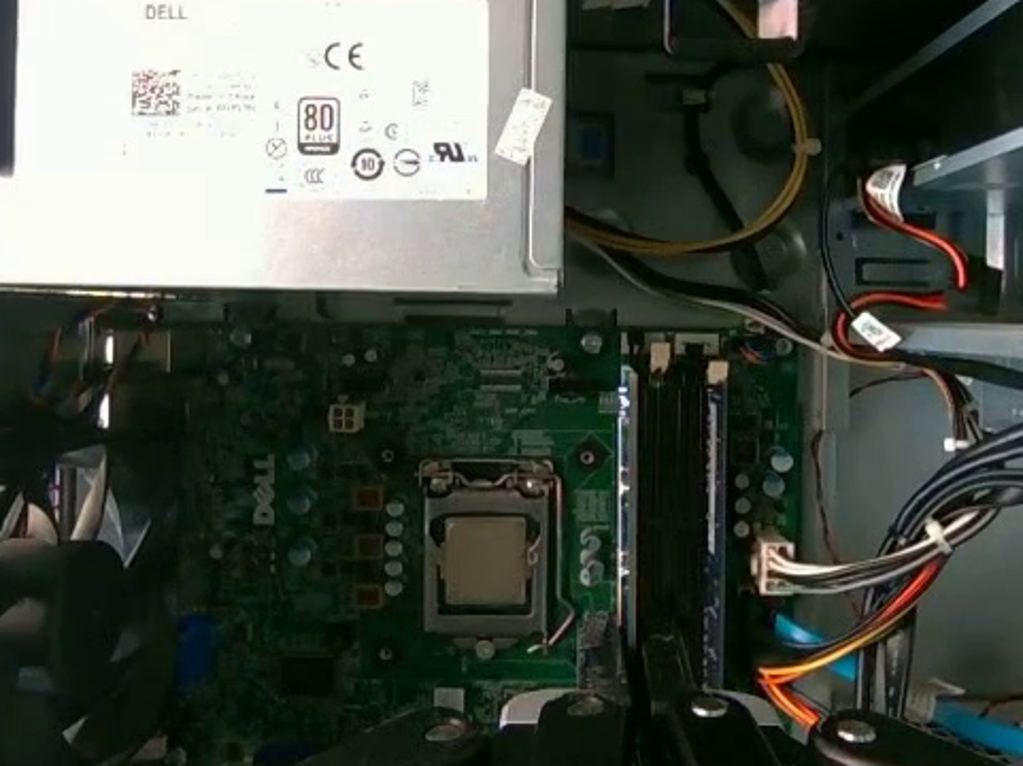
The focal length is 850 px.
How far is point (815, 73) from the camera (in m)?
0.325
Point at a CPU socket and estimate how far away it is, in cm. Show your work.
Location: (488, 505)
Endpoints: (488, 460), (488, 639)
Span in pixels = 639 - 460 = 179 px
Real span ≈ 6.6 cm
Distance = focal length · real span / span in pixels = 850 · 6.6 / 179 = 31.3 cm
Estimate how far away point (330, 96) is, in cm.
17.6
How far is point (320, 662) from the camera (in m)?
0.315
